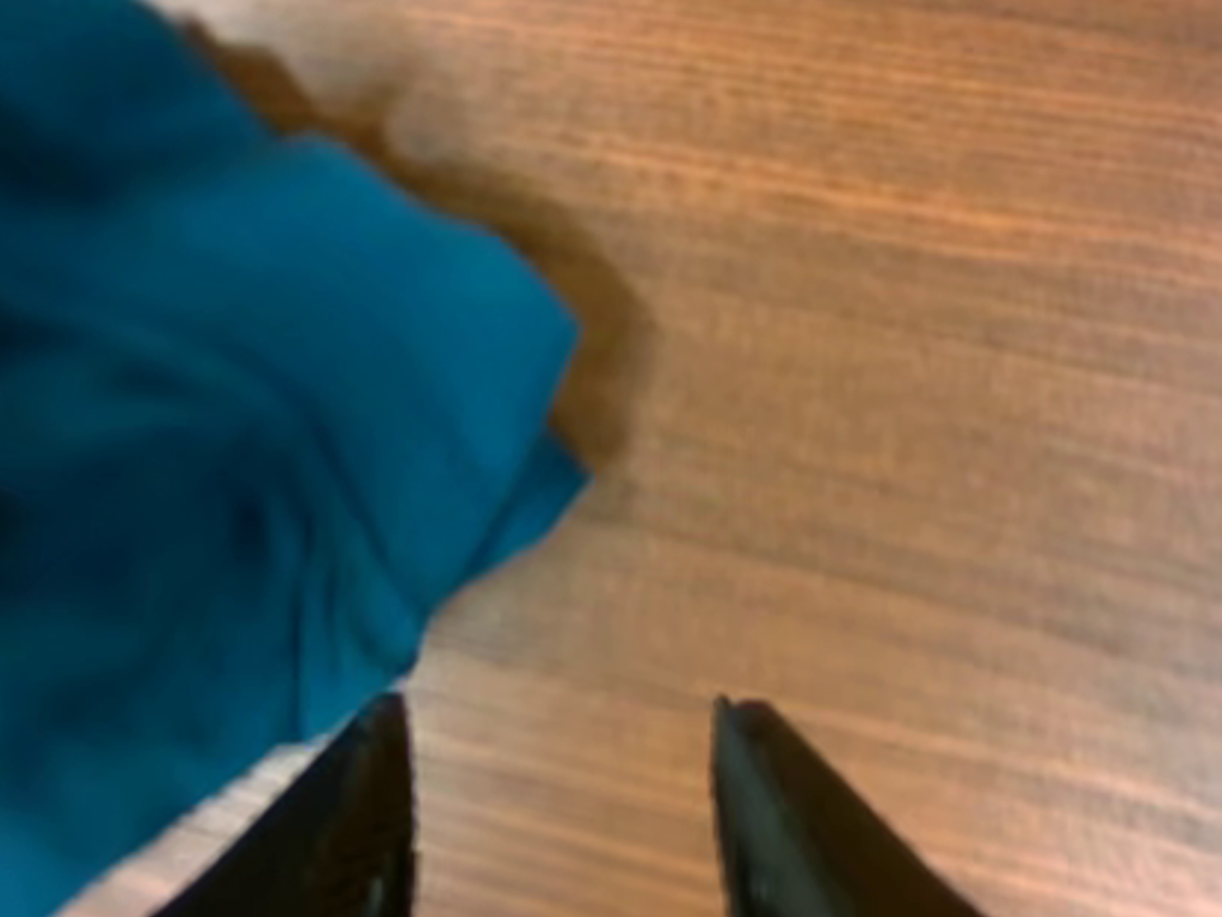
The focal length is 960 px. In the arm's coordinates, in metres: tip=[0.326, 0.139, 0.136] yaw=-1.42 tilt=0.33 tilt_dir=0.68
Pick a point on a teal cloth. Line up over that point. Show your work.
Teal cloth: pixel (110, 451)
Spot straight below the gripper: (691, 444)
Error right in the picture ~ -0.145 m
Error up in the picture ~ -0.003 m
Picture right, in the arm's axes = (cos(yaw), sin(yaw)) = (cos(-1.42), sin(-1.42)) = (0.150, -0.989)
Picture up, in the arm's axes = (-sin(yaw), cos(yaw)) = (0.989, 0.150)
Move = error right * picture right + error up * picture up = -0.145 * (0.150, -0.989) + (-0.003) * (0.989, 0.150) = (-0.025, 0.143) m
Target = tip + move = (0.326, 0.139) + (-0.025, 0.143) = (0.301, 0.282) m
Length of the move = sqrt((-0.025)**2 + 0.143**2) = 0.145 m
Lined up before moving (within 0.02 m)? 0.145 >= 0.02, so no
